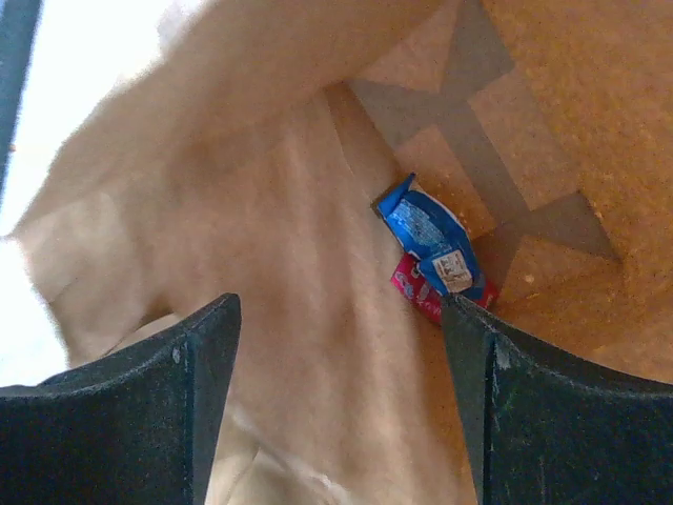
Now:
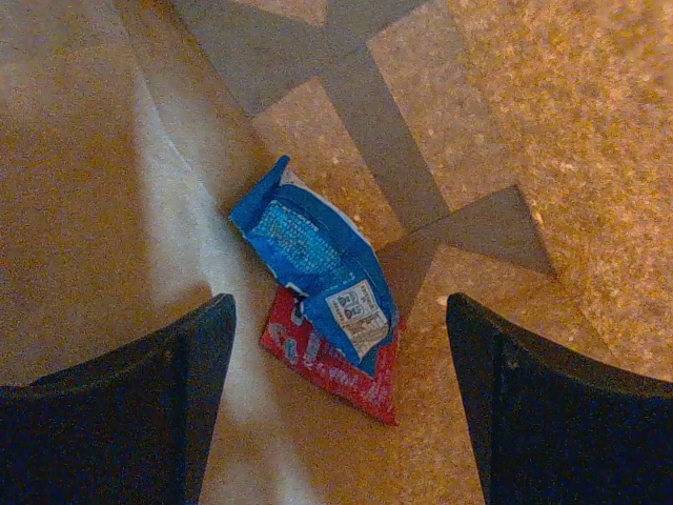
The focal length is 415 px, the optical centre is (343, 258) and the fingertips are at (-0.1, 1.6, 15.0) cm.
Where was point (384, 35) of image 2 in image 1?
[478, 95]
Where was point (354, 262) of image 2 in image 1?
[452, 239]
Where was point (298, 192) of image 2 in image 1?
[419, 195]
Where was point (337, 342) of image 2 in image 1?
[437, 287]
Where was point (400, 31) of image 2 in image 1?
[489, 91]
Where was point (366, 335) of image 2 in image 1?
[456, 283]
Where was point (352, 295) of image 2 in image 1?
[449, 259]
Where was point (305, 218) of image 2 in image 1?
[422, 210]
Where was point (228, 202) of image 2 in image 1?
[377, 199]
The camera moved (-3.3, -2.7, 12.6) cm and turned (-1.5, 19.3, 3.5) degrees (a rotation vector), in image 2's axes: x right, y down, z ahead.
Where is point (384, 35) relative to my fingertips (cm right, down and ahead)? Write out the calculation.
Match in image 1: (478, 95)
Lens distortion: small
Without the rotation = (478, 95) rotated by (1.5, -19.3, -3.5) degrees = (324, 87)
Parallax in x = 324 - 384 = -60 px
Pixels from centre = 324 - 343 = -19 px
Depth = (focal length · move right - pixels from centre · move ahead) / parallax = (415 · (-3.3) - (-19) · 12.6) / (-60) = (-1369.5 - (-239.4)) / (-60) = -1130.1 / (-60) = 18.8 cm
Right of the camera = (x - centre x) · depth / focal length = (384 - 343) · 18.8 / 415 = 1.9 cm
Down from the camera = (y - centre y) · depth / focal length = (35 - 258) · 18.8 / 415 = -10.1 cm
From the fingertips = (right, down, depth) - fingertips = (1.9, -10.1, 18.8) - (-0.1, 1.6, 15.0) = (2.0, -11.7, 3.8) cm
Between the fingers? no
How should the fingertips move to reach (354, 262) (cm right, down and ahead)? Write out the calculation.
Match in image 1: (452, 239)
Lens distortion: small
Without the rotation = (452, 239) rotated by (1.5, -19.3, -3.5) degrees = (308, 227)
Parallax in x = 308 - 354 = -46 px
Pixels from centre = 308 - 343 = -35 px
Depth = (focal length · move right - pixels from centre · move ahead) / parallax = (415 · (-3.3) - (-35) · 12.6) / (-46) = (-1369.5 - (-441)) / (-46) = -928.5 / (-46) = 20.2 cm
Right of the camera = (x - centre x) · depth / focal length = (354 - 343) · 20.2 / 415 = 0.5 cm
Down from the camera = (y - centre y) · depth / focal length = (262 - 258) · 20.2 / 415 = 0.2 cm
From the fingertips = (right, down, depth) - fingertips = (0.5, 0.2, 20.2) - (-0.1, 1.6, 15.0) = (0.6, -1.4, 5.2) cm
Between the fingers? no
